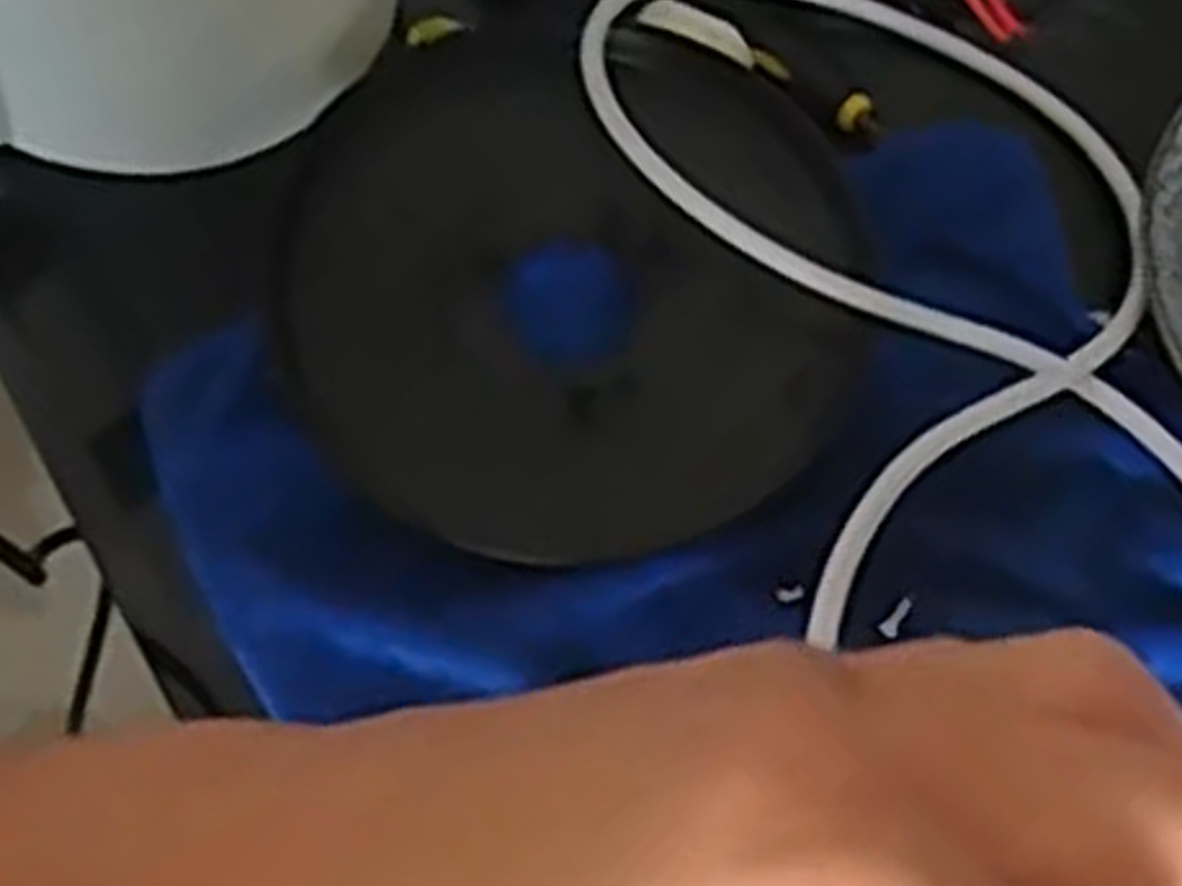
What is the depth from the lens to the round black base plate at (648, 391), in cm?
47.6
